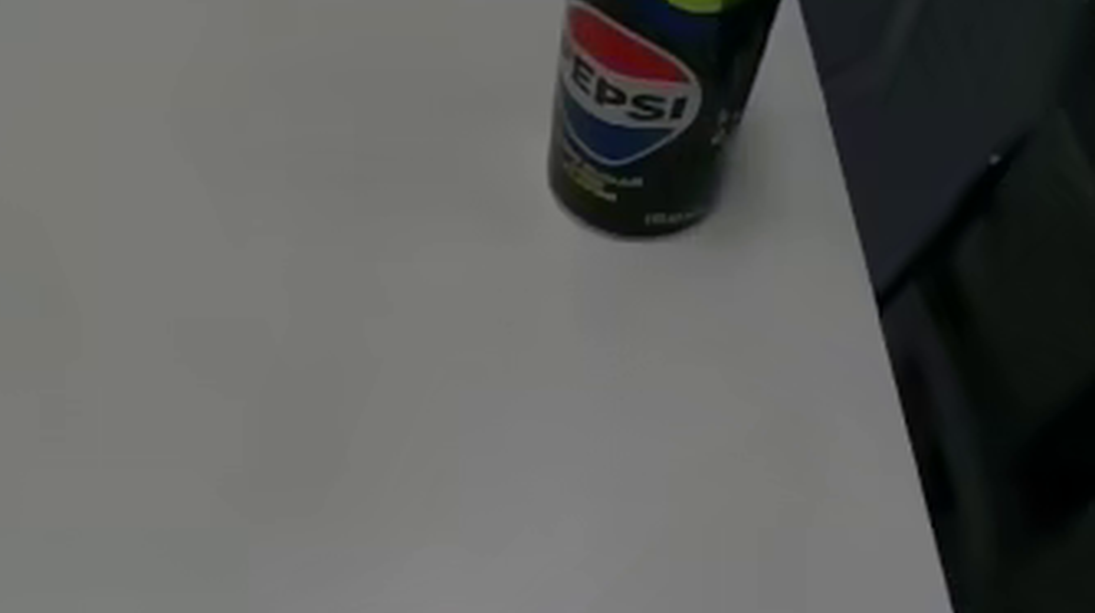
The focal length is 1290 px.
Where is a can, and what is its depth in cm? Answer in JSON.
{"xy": [667, 31], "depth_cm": 30.1}
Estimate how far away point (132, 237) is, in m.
0.368
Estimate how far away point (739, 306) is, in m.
0.354
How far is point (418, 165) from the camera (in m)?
0.383
